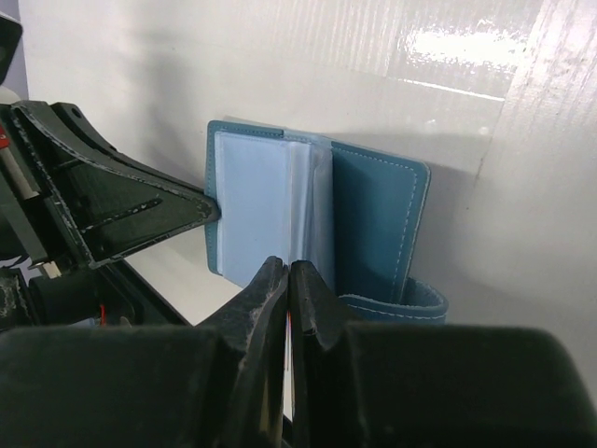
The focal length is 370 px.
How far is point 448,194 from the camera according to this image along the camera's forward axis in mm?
148

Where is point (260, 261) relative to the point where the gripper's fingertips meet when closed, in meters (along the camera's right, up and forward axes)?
(-0.019, -0.002, 0.058)

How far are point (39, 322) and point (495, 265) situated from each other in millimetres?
413

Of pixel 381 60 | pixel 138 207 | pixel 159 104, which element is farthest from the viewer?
pixel 159 104

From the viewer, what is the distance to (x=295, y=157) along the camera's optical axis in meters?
0.164

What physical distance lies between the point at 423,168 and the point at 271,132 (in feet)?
0.277

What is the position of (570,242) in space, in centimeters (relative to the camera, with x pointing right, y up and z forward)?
(9.4, -0.6, 12.6)

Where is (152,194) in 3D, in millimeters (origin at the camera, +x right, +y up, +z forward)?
(-87, 19, 218)

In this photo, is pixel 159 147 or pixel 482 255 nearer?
pixel 482 255

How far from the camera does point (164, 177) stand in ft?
0.744

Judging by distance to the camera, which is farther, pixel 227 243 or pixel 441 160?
pixel 227 243

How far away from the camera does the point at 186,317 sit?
306 mm

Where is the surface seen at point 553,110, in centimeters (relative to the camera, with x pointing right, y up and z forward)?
(8.6, 3.9, 12.1)

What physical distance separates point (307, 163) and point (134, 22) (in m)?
0.204

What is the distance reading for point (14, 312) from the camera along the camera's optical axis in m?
0.346

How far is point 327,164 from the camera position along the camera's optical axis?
0.165 metres

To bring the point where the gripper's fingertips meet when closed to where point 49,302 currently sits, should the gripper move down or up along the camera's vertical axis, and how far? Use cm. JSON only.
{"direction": "down", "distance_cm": 6.1}

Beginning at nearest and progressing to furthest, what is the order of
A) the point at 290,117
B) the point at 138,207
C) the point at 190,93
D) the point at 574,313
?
the point at 574,313, the point at 290,117, the point at 138,207, the point at 190,93

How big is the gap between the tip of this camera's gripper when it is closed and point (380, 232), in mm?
42

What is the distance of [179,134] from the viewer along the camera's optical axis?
0.837 ft

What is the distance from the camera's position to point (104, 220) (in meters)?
0.216

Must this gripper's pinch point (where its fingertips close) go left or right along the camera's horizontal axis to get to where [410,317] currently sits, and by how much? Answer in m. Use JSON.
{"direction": "right", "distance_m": 0.048}

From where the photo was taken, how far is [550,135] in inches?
4.84

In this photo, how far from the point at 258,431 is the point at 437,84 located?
0.135m

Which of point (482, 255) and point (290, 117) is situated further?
point (290, 117)

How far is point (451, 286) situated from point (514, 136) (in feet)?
0.210

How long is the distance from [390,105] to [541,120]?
0.186ft
